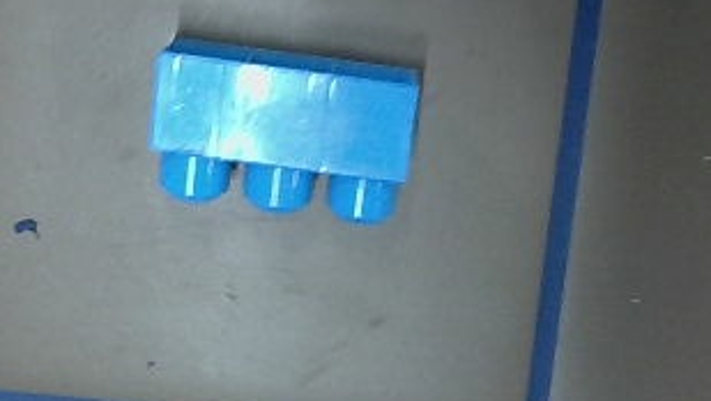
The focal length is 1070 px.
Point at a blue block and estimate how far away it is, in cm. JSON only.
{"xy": [295, 116], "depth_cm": 39.0}
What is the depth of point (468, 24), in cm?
41.6
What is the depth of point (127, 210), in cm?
42.5
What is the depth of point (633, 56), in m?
0.42
